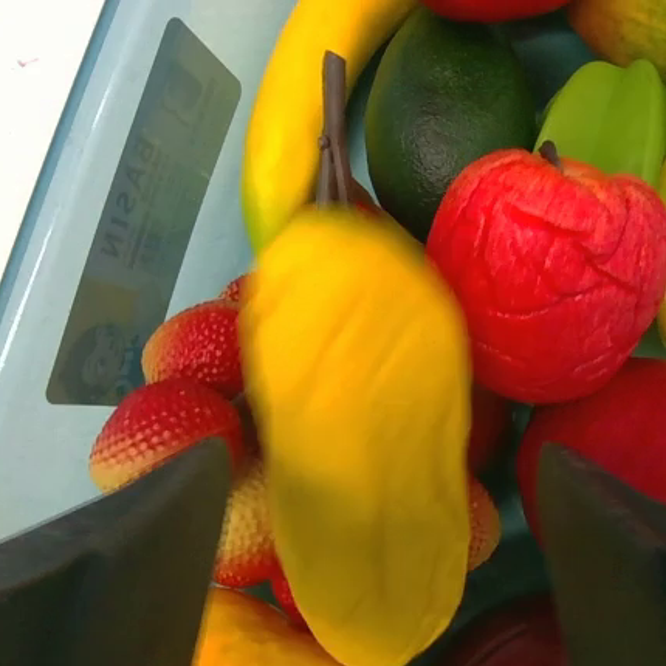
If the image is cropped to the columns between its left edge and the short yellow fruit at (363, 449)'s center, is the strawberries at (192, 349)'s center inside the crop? Yes.
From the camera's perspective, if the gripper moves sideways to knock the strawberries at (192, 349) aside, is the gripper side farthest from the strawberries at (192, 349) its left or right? Right.
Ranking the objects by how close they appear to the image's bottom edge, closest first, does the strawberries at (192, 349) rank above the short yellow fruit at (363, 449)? No.
